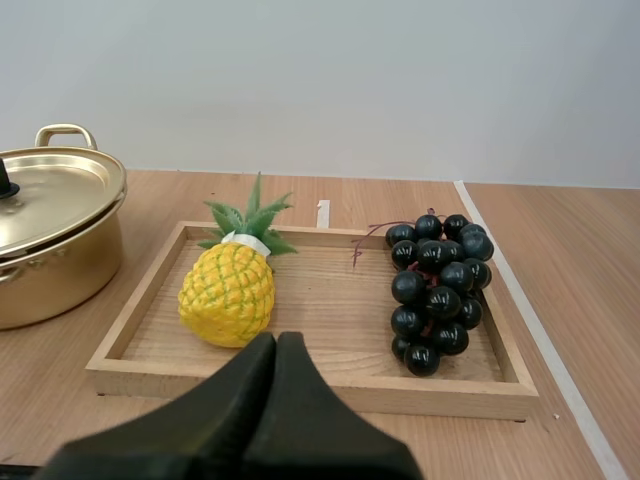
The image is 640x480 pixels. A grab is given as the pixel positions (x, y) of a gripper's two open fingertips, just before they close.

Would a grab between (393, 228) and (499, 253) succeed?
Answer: No

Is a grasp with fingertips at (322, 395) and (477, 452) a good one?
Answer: No

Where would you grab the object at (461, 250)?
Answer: [[370, 297], [499, 300]]

